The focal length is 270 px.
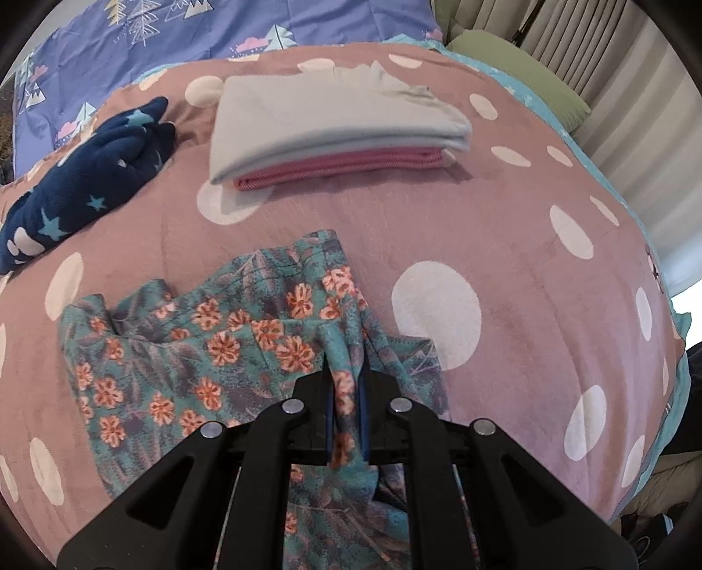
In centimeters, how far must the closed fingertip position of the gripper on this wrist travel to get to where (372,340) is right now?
1.5

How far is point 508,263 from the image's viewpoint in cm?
18.5

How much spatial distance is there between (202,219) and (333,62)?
0.41 meters

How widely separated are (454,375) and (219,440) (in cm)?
13.6

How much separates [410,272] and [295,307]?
81mm

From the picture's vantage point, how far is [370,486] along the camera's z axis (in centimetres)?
8.9

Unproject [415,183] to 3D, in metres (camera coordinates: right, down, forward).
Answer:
(0.058, -0.087, 0.213)

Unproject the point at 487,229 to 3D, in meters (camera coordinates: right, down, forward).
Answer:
(0.116, -0.046, 0.198)

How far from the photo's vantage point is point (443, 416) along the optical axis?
0.437 feet

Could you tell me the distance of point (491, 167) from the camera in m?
0.26

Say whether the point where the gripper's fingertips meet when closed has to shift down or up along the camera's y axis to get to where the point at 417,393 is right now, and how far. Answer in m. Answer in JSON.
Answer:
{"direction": "down", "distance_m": 0.024}

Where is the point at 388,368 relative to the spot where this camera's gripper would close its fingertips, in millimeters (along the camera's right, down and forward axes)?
(21, 8, 2)

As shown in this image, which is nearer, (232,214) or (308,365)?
(308,365)

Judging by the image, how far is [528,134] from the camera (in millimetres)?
390

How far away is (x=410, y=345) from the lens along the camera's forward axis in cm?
15.1

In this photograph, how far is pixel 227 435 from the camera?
6.6 centimetres

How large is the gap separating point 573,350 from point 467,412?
114mm

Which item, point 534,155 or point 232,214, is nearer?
point 232,214

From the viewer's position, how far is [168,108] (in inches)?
11.06

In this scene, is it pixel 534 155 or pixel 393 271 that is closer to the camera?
pixel 393 271

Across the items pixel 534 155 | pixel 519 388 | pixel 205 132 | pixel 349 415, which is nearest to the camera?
pixel 349 415

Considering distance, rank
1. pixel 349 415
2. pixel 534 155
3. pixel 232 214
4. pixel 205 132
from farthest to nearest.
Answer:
1. pixel 534 155
2. pixel 205 132
3. pixel 232 214
4. pixel 349 415

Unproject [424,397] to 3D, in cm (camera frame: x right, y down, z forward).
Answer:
(4.3, 6.3, 13.6)

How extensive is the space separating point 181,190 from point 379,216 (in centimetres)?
16.9

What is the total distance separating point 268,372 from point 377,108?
0.712 feet

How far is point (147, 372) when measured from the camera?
4.80 inches

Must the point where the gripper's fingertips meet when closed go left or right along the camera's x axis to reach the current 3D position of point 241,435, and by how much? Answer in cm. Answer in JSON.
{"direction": "left", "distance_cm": 3.3}
